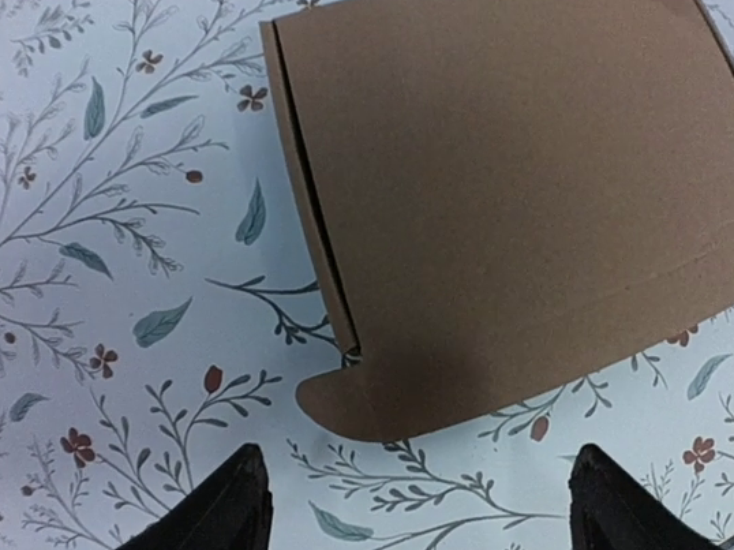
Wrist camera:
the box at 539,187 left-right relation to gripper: Right
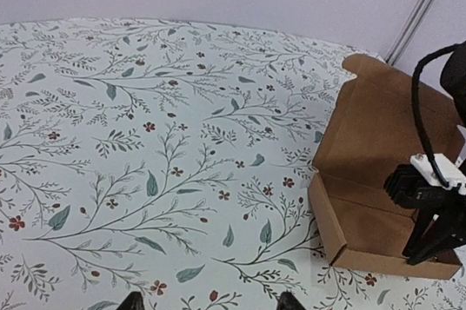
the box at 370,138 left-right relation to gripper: Right
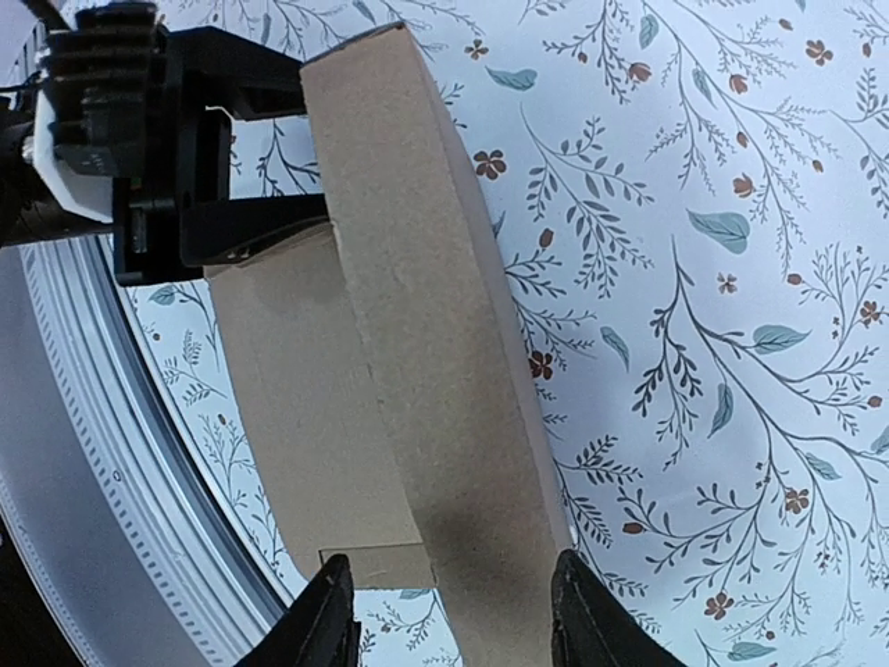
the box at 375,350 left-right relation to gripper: Left
